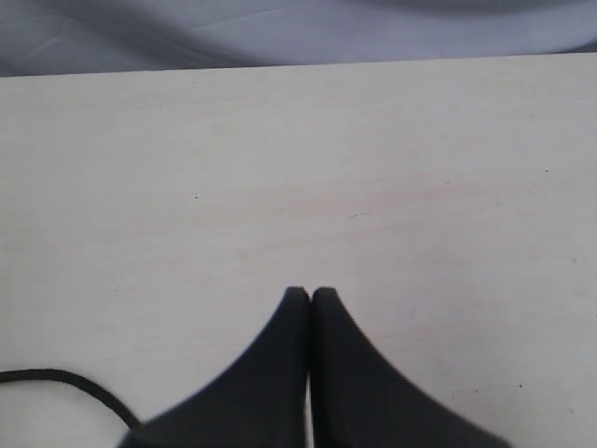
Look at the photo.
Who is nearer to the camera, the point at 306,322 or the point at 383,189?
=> point at 306,322
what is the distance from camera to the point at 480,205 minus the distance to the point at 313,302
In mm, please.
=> 281
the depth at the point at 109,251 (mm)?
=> 347
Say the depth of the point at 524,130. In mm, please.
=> 437
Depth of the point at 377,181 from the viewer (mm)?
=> 396
